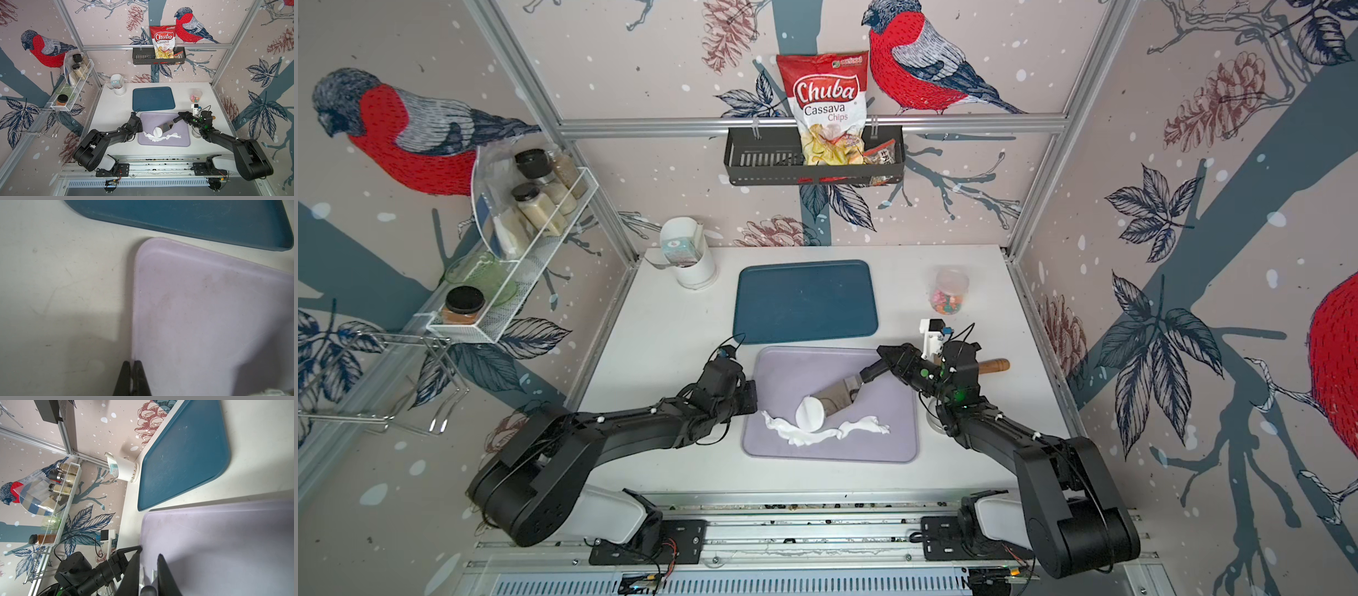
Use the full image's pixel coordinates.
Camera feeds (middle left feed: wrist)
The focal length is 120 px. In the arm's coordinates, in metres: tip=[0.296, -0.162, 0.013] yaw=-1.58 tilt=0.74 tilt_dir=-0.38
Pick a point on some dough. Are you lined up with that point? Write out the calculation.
Dough: at (266, 395)
Spot straight below the gripper: (129, 365)
Offset right in the picture ≈ 0.146 m
Offset up in the picture ≈ -0.037 m
Picture right, in the arm's axes = (cos(yaw), sin(yaw)) = (cos(-1.58), sin(-1.58)) = (-0.009, -1.000)
Picture up, in the arm's axes = (-sin(yaw), cos(yaw)) = (1.000, -0.009)
Move = offset right × picture right + offset up × picture up = 0.146 × (-0.009, -1.000) + (-0.037) × (1.000, -0.009) = (-0.038, -0.146) m
Goal = tip + move = (0.296, -0.162) + (-0.038, -0.146) = (0.258, -0.308) m
Length of the move = √((-0.038)² + (-0.146)²) = 0.151 m
Lined up (within 0.02 m)? 0.151 ≥ 0.02, so no
